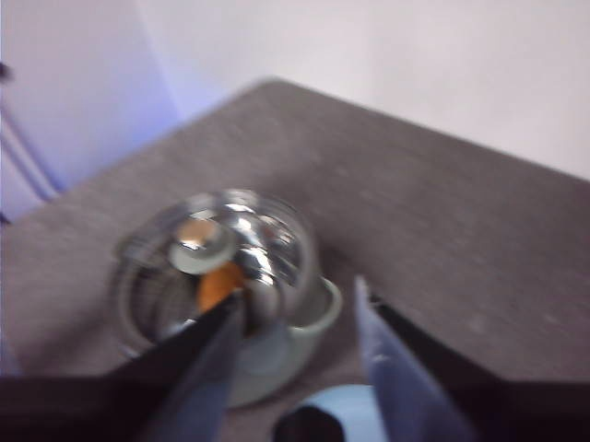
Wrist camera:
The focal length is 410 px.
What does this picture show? A blurry view from a gripper shows a shiny metal bowl-like container with an orange item and a pale round item in it, on a dark greyish-brown surface with a light blue round object nearby.
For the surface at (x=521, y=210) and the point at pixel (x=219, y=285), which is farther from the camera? The surface at (x=521, y=210)
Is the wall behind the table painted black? No, the wall is white or pale, with a bluish tint on the left.
